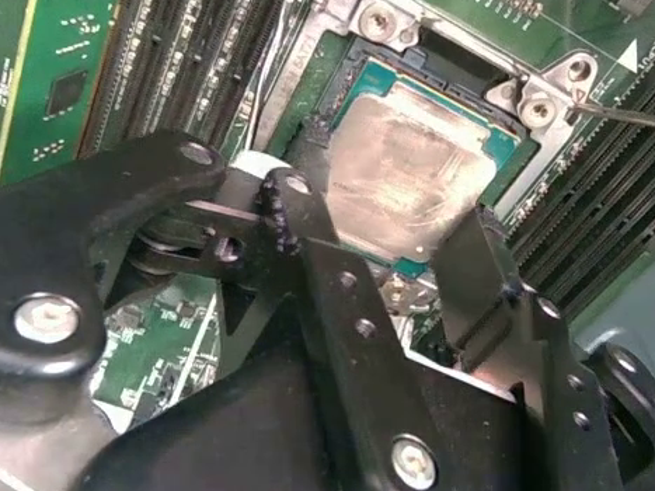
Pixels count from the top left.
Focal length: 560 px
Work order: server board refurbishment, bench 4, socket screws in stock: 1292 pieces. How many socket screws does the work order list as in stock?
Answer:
The work order lists 1292 pieces in stock.
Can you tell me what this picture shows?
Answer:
It shows a close view of a black mechanical gripper over a green motherboard, with a metal-topped processor between rows of dark memory slots.
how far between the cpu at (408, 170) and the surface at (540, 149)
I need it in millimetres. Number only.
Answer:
38
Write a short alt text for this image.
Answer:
Black gripper fingers reach toward a processor in its socket on a green circuit board.
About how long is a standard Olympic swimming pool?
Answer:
A standard Olympic swimming pool is 50 metres long.
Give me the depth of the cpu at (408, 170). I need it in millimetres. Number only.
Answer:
141
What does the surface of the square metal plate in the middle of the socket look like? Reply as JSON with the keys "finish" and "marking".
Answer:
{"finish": "shiny silver metal", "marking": "smears and streaks"}
